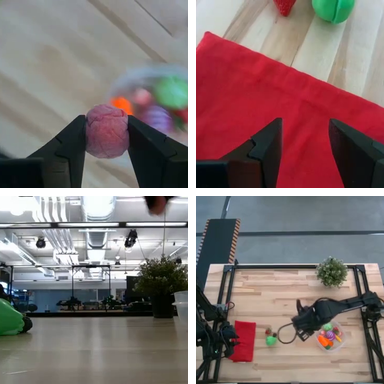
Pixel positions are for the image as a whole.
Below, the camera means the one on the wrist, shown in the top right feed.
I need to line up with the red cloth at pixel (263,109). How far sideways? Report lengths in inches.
My estimate is 1.6 inches to the left.
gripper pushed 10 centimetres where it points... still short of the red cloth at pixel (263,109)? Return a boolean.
False
